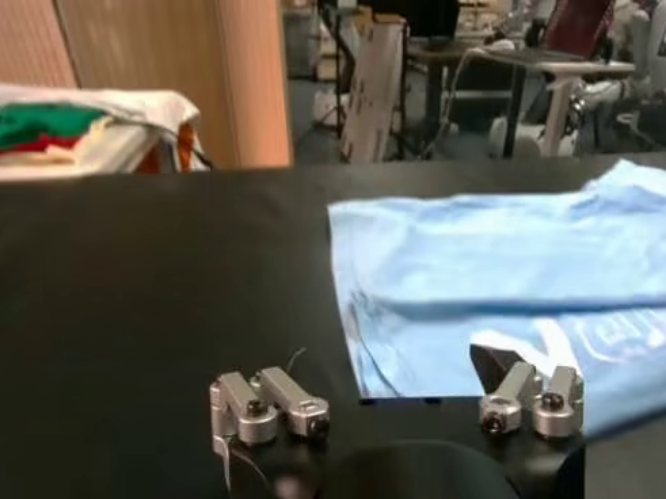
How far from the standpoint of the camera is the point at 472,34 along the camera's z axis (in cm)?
315.2

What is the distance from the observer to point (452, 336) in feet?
0.986

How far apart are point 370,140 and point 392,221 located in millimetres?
2336

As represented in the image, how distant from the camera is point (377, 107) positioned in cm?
257.9

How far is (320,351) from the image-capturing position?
0.296m

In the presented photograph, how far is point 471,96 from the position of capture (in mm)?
3875

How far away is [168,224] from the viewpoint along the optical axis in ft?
1.511

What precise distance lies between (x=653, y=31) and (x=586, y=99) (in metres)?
0.344

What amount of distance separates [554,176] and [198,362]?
487 millimetres

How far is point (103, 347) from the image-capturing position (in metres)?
0.308

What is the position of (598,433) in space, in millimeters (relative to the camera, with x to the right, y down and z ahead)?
(145, 100, 229)

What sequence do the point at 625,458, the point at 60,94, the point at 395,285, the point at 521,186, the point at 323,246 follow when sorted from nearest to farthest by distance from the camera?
the point at 625,458 < the point at 395,285 < the point at 323,246 < the point at 521,186 < the point at 60,94

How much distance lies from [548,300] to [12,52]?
6.315 feet

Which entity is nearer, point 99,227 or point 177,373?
point 177,373

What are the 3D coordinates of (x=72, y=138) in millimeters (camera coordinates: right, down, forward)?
(-378, -161, 682)

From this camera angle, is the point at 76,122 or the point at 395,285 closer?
the point at 395,285

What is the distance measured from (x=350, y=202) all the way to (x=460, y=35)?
10.106 feet

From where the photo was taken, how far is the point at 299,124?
13.061ft

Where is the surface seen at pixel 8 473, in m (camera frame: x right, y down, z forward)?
(-0.158, 0.110, 0.232)

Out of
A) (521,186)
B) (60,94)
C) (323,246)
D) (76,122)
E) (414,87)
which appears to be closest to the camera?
(323,246)

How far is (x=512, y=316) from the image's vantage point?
31.4 cm

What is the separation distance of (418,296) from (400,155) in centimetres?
212.9

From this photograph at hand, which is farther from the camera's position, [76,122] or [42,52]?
[42,52]
